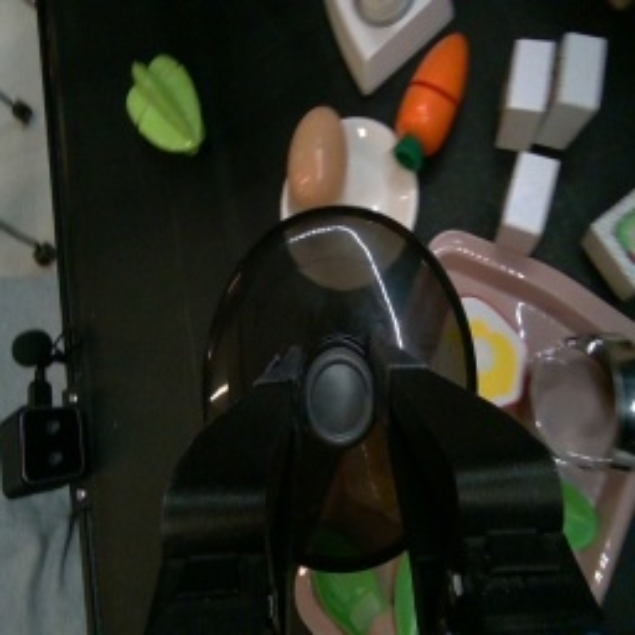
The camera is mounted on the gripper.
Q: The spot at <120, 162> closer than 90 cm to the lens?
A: Yes
